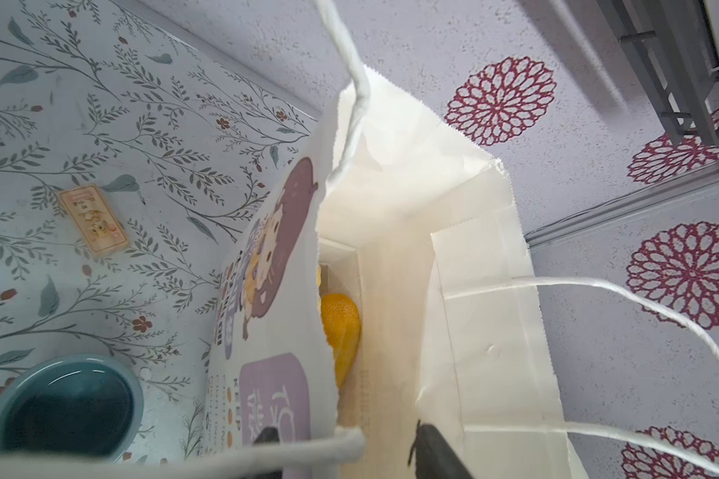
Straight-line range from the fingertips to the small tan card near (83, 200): 0.318 metres.
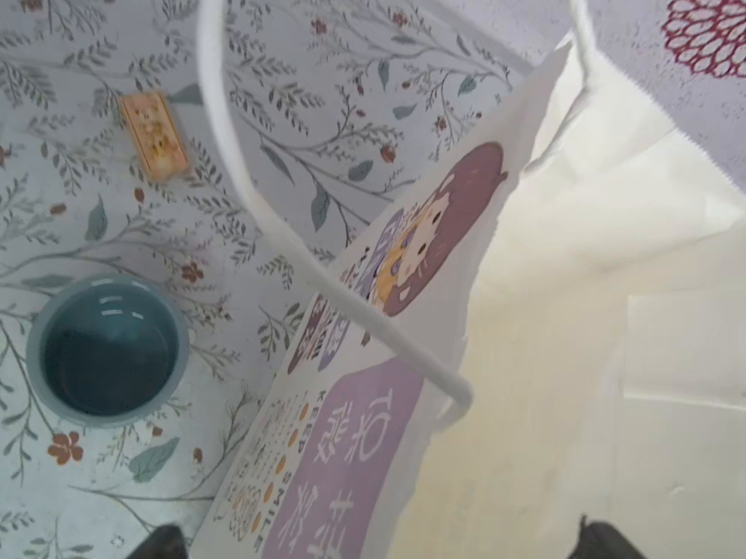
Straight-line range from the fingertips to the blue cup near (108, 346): 0.289 metres.
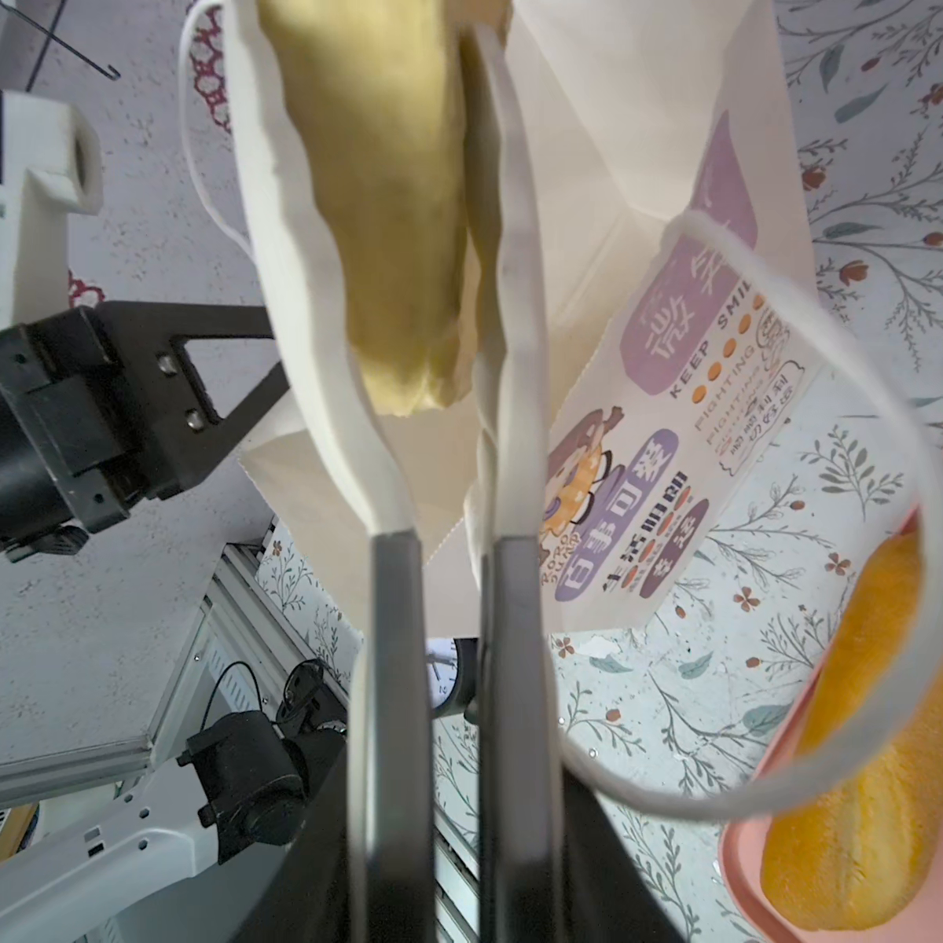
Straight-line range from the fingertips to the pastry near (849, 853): 0.277 metres.
